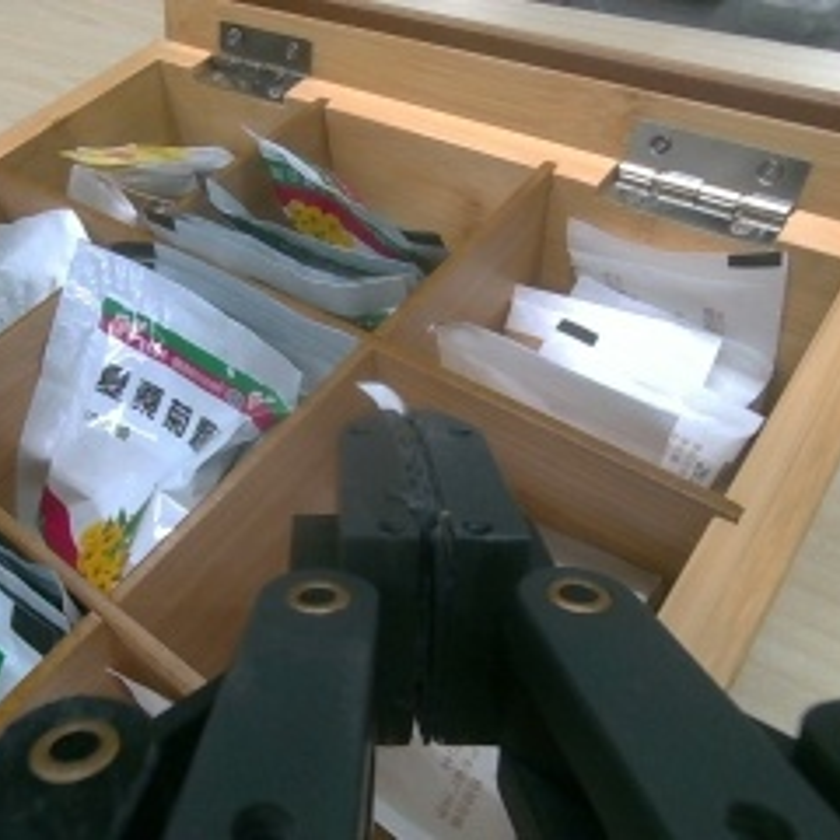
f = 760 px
How far does the hinge at (722,183) extend at its longest? About 3.6 centimetres
What's the distance from my viewpoint to the hinge at (722,183)? About 16.6 centimetres
How wide does the hinge at (722,183) measure? About 2.0 centimetres
